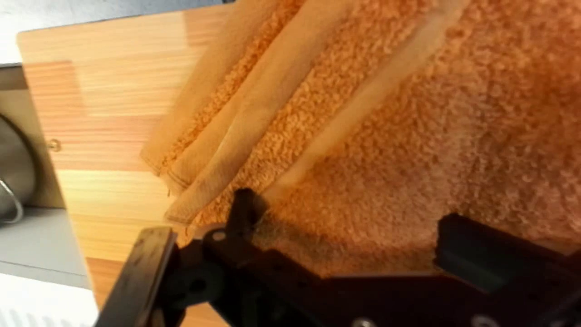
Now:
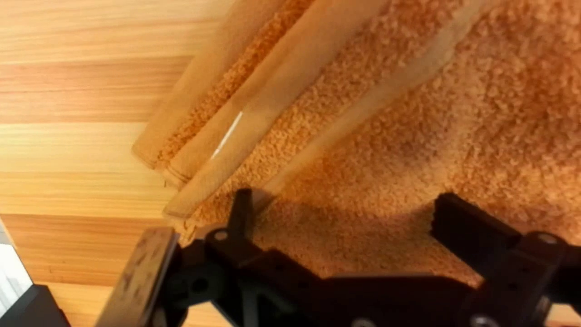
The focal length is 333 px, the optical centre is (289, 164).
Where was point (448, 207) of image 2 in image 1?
moved
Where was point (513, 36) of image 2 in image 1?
moved
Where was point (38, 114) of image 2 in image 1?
[139, 166]
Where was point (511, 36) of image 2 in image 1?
moved
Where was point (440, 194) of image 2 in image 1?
moved
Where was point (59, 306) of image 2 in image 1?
out of view
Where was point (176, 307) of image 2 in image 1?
on the gripper
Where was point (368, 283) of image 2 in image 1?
on the gripper
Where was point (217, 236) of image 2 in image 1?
on the gripper
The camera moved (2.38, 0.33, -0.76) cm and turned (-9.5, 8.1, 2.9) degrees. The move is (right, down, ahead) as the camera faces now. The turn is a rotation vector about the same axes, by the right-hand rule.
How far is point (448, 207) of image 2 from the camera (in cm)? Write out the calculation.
Match in image 1: it moved, so can't triangulate
Depth ≈ 14.6 cm
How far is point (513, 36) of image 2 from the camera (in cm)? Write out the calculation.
Match in image 1: it moved, so can't triangulate
Depth ≈ 11.9 cm
